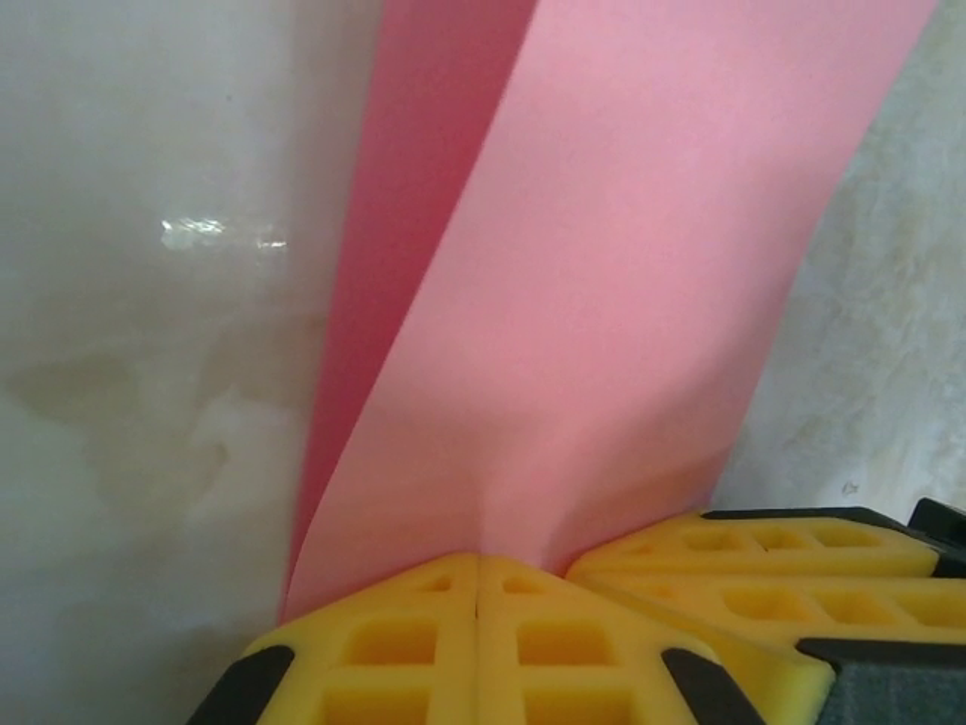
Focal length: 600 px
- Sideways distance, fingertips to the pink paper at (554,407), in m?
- 0.012 m right
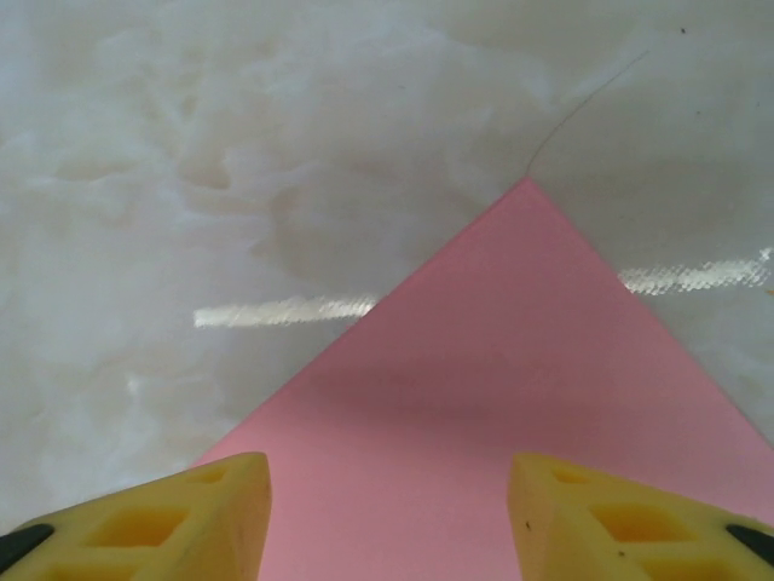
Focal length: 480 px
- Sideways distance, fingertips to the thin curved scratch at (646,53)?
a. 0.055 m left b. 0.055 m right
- b
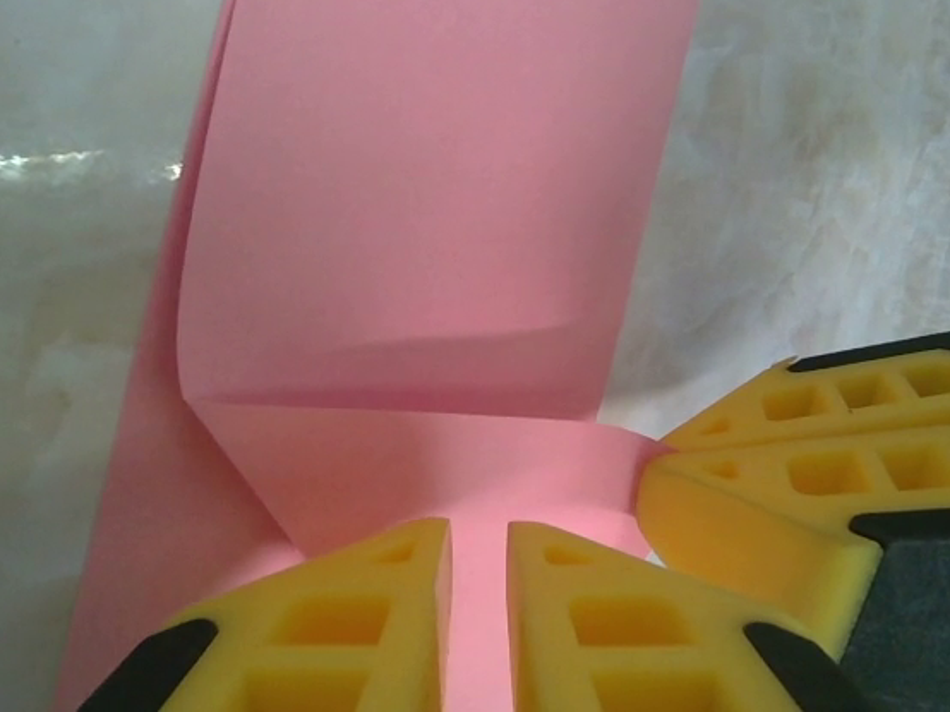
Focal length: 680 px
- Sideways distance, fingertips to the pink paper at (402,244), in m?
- 0.012 m left
